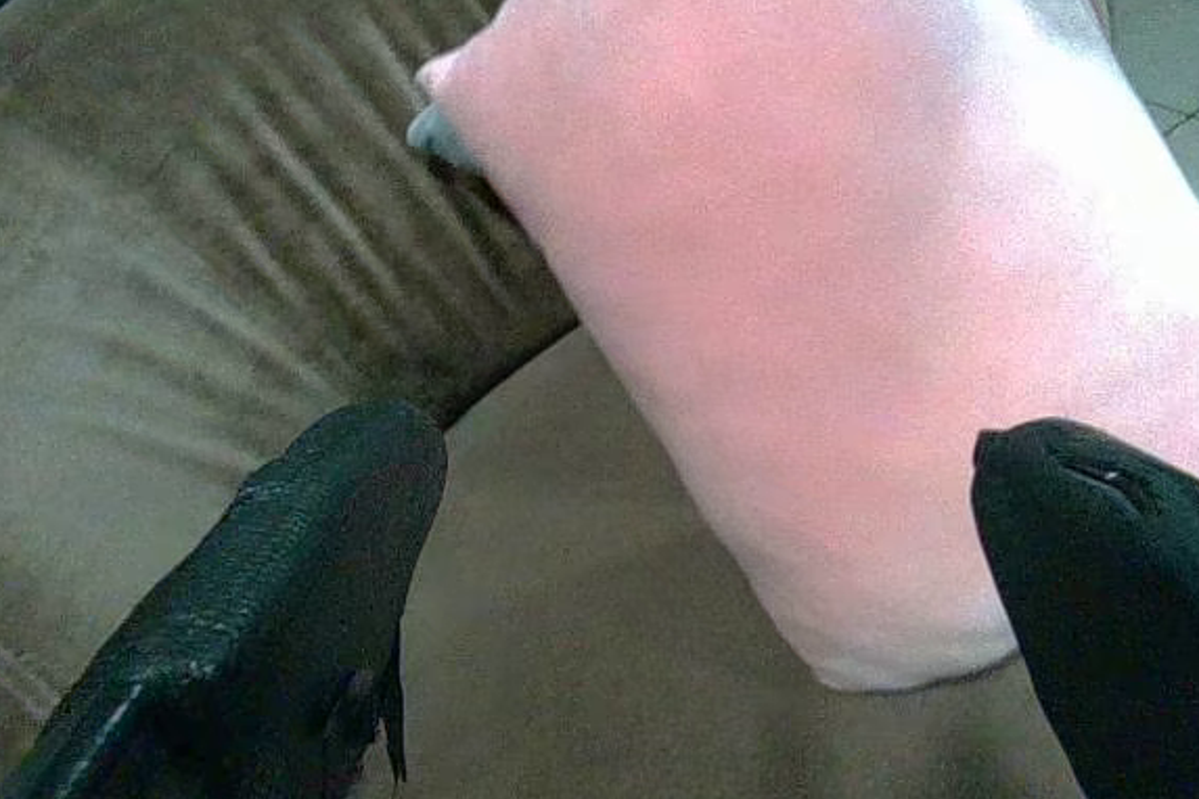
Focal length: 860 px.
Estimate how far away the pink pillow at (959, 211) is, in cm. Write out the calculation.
Actual size ≈ 25.4 cm
Opposite edges: (627, 384), (1146, 115)
Size in the image = √((1146 − 627)² + (384 − 115)²) = 585 px
Distance from the camera = focal length × actual size / size in the image = 860 × 25.4 / 585 = 37.3 cm
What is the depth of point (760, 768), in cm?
44.2
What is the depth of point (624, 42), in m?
0.377
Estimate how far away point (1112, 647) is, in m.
0.077
